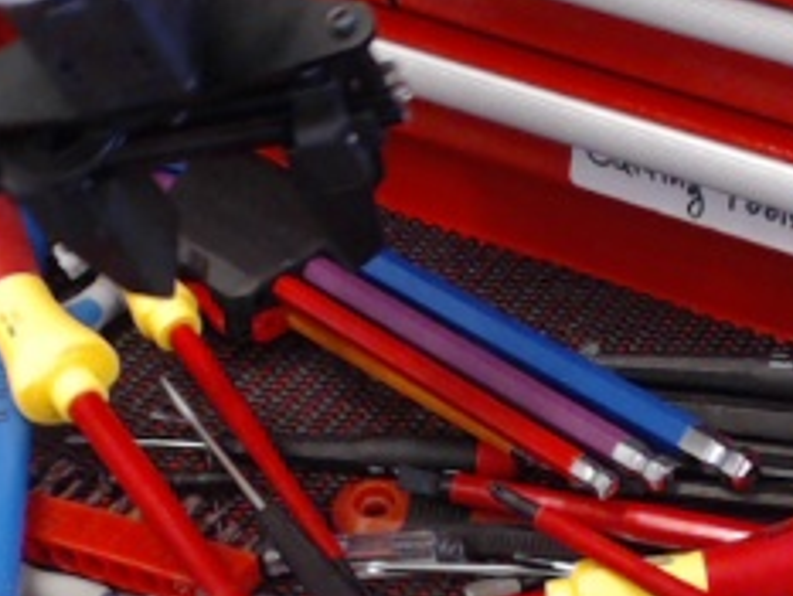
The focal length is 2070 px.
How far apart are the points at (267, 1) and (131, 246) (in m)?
0.075
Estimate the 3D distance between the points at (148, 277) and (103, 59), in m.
0.077
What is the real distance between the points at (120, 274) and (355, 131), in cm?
7.5
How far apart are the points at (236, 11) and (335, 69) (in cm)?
2.4
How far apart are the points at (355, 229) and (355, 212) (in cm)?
0.7
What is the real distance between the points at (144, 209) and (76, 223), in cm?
2.9
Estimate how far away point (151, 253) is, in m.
0.495
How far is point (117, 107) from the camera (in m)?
0.436
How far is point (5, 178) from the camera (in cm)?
45.6
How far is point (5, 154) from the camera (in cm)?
45.8
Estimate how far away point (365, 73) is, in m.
0.441
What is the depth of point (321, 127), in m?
0.441
